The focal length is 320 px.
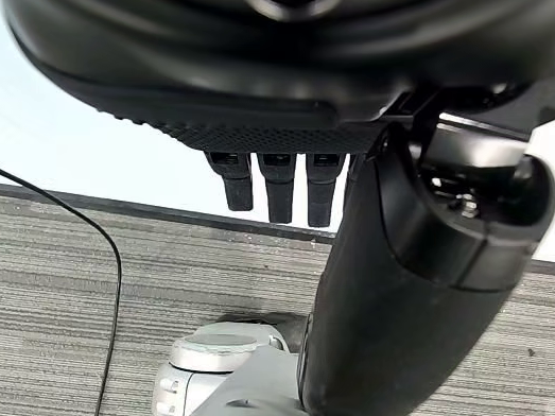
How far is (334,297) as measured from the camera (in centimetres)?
6.6

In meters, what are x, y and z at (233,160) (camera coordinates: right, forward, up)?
(-0.018, 0.137, 0.020)

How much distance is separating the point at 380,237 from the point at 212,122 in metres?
0.034

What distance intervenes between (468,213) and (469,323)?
20mm

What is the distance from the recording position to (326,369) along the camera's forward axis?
2.75 inches

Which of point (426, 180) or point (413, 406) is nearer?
point (426, 180)

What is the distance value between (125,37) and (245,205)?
16.4cm

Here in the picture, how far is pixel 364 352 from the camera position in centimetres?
6.1

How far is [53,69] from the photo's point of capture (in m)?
0.050

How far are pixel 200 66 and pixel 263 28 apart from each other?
0.40 inches

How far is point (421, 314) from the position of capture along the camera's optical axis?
51 mm

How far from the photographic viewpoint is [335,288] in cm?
6.5

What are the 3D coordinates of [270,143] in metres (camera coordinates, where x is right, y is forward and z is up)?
(-0.002, 0.075, 0.015)

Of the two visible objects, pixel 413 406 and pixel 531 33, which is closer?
pixel 531 33

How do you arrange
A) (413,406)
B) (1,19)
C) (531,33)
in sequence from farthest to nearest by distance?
(1,19), (413,406), (531,33)

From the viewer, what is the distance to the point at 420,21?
0.119 ft

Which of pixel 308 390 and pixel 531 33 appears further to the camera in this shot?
pixel 308 390

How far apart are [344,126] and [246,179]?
0.111 meters

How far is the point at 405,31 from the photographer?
3.7 centimetres

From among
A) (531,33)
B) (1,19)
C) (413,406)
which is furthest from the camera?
(1,19)

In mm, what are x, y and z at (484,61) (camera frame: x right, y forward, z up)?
(27, 39, 19)

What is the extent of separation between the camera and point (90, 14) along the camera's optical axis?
0.130 feet
